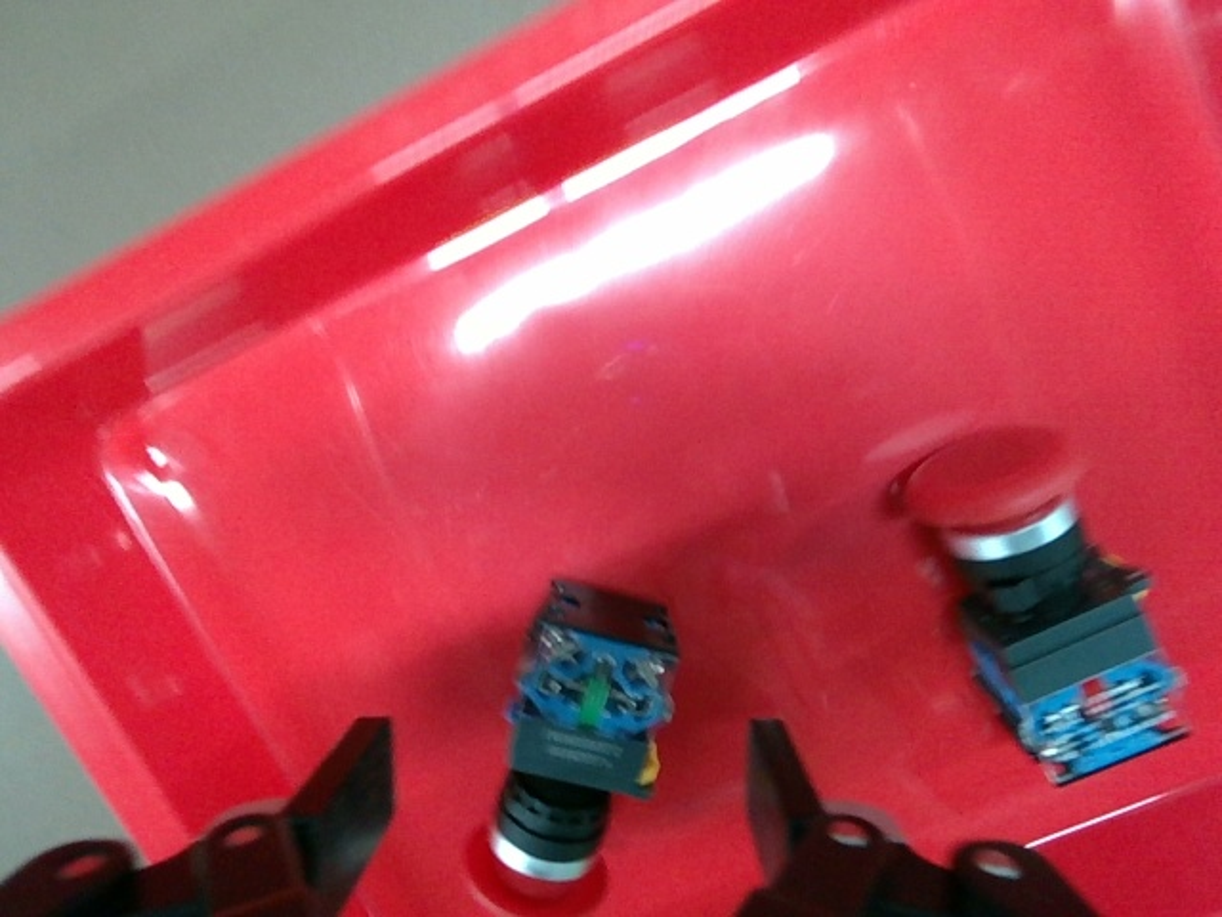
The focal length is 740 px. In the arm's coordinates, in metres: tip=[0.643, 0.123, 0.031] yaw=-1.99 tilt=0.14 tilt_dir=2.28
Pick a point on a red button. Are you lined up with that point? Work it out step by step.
Red button: pixel (585, 734)
Spot straight below the gripper: (570, 746)
Gap right in the picture ≈ 0.004 m
Gap up in the picture ≈ 0.004 m
Picture right, in the arm's axes = (cos(yaw), sin(yaw)) = (cos(-1.99), sin(-1.99)) = (-0.407, -0.913)
Picture up, in the arm's axes = (-sin(yaw), cos(yaw)) = (0.913, -0.407)
Move = gap right × picture right + gap up × picture up = 0.004 × (-0.407, -0.913) + 0.004 × (0.913, -0.407) = (0.002, -0.005) m
Target = tip + move = (0.643, 0.123) + (0.002, -0.005) = (0.645, 0.118) m
Distance to move = √(0.002² + (-0.005)²) = 0.005 m
Lined up (within 0.02 m)? 0.005 < 0.02, so yes
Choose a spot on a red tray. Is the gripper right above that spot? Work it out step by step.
Red tray: pixel (228, 383)
Spot straight below the gripper: (570, 746)
Gap right in the picture ≈ -0.090 m
Gap up in the picture ≈ 0.078 m
Picture right, in the arm's axes = (cos(yaw), sin(yaw)) = (cos(-1.99), sin(-1.99)) = (-0.407, -0.913)
Picture up, in the arm's axes = (-sin(yaw), cos(yaw)) = (0.913, -0.407)
Move = gap right × picture right + gap up × picture up = -0.090 × (-0.407, -0.913) + 0.078 × (0.913, -0.407) = (0.108, 0.050) m
Target = tip + move = (0.643, 0.123) + (0.108, 0.050) = (0.751, 0.173) m
Distance to move = √(0.108² + 0.050²) = 0.119 m
Lined up (within 0.02 m)? 0.119 ≥ 0.02, so no
